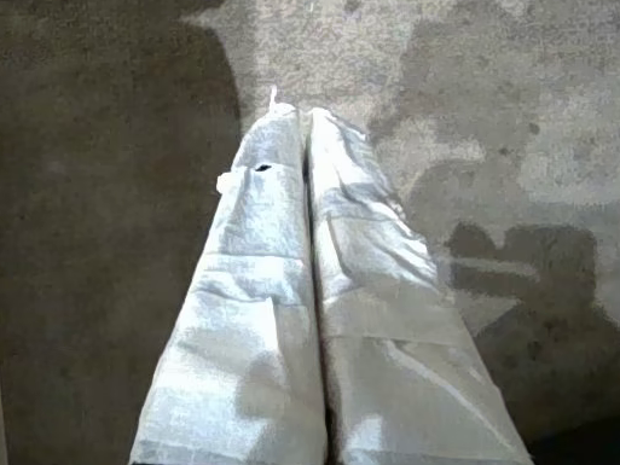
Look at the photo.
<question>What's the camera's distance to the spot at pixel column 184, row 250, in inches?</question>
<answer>Looks like 20.3 inches.</answer>
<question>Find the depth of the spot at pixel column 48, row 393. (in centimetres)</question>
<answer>It's roughly 53.9 centimetres from the lens.</answer>
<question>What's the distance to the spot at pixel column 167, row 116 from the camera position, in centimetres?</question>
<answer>About 49.1 centimetres.</answer>
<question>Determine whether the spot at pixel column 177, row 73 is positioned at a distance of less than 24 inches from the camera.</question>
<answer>yes</answer>
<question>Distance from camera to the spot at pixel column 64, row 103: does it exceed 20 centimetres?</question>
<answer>yes</answer>
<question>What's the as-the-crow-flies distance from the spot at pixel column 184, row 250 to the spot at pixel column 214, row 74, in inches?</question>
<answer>approx 4.7 inches</answer>
